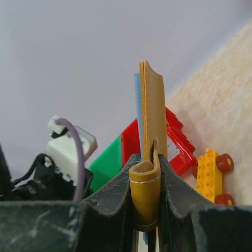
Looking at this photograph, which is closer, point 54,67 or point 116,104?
point 54,67

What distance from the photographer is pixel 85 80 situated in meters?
0.646

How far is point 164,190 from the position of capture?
86mm

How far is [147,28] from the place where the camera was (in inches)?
22.42

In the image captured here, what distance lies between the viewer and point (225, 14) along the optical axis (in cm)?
54.6

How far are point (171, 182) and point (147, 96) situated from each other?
0.136 ft

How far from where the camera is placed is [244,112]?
36.5 centimetres

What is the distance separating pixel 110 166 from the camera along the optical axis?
22.27 inches

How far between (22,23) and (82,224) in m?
0.639

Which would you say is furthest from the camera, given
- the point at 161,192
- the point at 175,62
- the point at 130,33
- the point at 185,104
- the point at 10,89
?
the point at 10,89

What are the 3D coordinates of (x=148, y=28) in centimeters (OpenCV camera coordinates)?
(5.9, -24.4, 56.9)

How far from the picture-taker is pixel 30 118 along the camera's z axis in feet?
2.347

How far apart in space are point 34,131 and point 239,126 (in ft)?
1.991

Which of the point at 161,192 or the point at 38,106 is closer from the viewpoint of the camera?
the point at 161,192

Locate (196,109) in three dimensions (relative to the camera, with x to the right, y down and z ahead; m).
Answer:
(0.157, -0.038, 0.488)

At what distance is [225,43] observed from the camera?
553 mm

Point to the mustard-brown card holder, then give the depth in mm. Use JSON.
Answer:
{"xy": [152, 120], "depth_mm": 113}

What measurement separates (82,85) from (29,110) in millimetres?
177
